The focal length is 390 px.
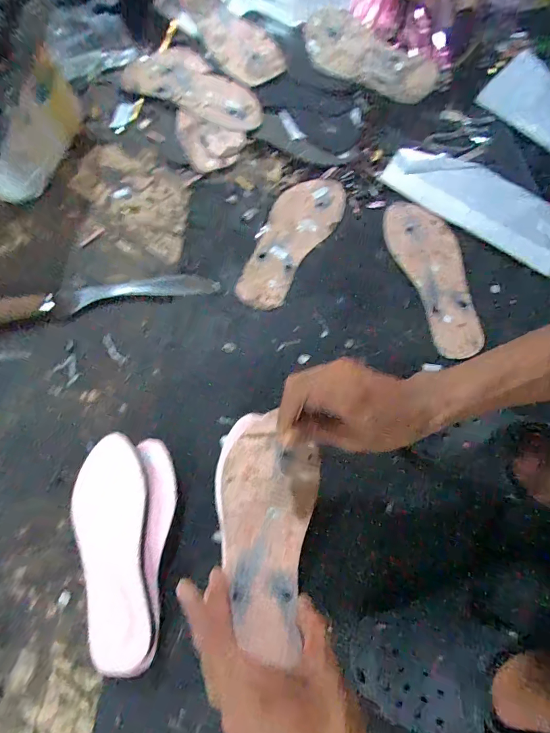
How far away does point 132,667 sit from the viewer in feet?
1.311

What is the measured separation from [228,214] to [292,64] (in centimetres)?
29.0

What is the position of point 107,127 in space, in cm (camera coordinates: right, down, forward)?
(-26.3, -37.6, 60.7)

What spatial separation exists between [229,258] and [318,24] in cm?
42.4

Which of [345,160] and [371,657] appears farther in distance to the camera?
[345,160]

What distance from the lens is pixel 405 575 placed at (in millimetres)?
330

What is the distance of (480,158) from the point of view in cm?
61.1

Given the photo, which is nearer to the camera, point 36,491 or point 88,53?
point 36,491

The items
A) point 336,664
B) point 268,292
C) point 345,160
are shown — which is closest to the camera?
point 336,664

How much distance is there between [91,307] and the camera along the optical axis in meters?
0.524

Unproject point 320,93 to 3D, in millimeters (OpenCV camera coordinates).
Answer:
(74, -441, 621)

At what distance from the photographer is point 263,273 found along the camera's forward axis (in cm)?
53.9

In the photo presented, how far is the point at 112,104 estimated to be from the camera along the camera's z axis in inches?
24.22

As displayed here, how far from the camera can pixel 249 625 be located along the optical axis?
1.068 ft

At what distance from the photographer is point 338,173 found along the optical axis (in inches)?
23.49

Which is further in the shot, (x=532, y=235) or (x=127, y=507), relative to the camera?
(x=532, y=235)

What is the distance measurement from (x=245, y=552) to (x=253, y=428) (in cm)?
11.4

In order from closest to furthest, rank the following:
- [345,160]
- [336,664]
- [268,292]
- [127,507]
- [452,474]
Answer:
1. [336,664]
2. [452,474]
3. [127,507]
4. [268,292]
5. [345,160]

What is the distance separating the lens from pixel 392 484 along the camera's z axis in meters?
0.358

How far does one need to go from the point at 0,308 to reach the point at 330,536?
0.513 meters

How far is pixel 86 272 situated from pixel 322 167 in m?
0.387

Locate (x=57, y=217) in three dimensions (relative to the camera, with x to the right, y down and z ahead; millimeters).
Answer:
(-320, -219, 567)

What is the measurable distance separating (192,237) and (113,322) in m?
0.164
